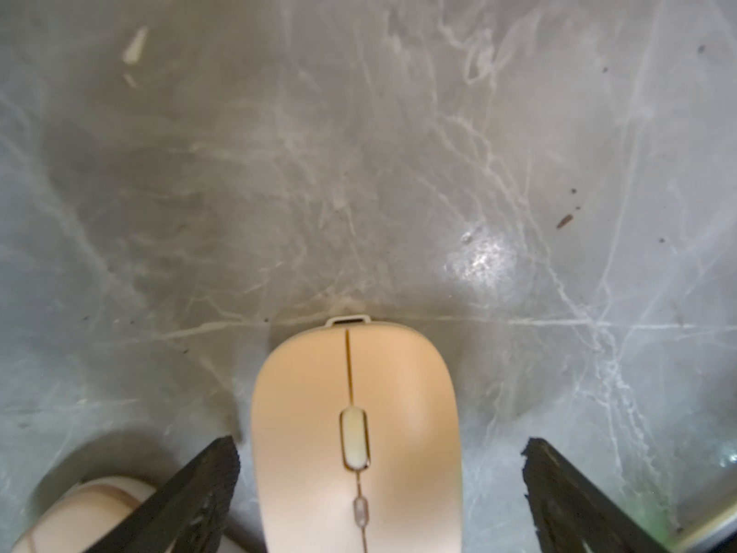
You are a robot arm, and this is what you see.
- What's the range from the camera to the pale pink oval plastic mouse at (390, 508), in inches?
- 3.3 inches
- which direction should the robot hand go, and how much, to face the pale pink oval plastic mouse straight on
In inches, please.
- 0.2 inches right, then 0.0 inches down
